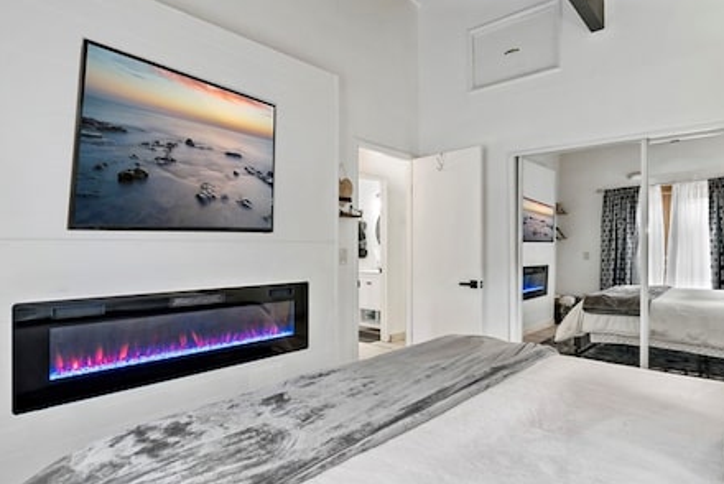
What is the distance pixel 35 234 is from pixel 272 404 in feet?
4.51

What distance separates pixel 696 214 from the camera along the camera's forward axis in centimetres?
296

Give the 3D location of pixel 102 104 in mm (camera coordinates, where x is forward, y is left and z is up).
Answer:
(2233, 1241, 659)

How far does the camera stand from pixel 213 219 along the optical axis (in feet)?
8.81

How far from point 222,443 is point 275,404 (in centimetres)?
31

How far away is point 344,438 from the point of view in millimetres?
1225

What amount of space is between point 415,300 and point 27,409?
307 centimetres

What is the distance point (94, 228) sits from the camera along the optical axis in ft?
7.26

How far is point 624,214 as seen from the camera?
3273mm

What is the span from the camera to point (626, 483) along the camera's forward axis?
961 millimetres

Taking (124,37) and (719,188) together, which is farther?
(719,188)

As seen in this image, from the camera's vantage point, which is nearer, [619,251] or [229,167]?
[229,167]

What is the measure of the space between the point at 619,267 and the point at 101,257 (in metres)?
3.34

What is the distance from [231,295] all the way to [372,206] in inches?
151

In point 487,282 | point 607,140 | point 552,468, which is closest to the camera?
point 552,468

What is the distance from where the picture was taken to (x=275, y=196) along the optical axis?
3.04 meters

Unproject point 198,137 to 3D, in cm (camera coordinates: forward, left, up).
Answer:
(260, 92, 59)

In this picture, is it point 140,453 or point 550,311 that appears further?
point 550,311

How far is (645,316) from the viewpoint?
313 centimetres

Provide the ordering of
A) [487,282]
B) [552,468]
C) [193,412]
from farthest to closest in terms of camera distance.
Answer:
[487,282] → [193,412] → [552,468]

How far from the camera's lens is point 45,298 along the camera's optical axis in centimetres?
206

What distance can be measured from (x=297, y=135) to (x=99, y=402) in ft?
6.44

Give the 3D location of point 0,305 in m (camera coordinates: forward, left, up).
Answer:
(1.95, 1.50, -0.27)
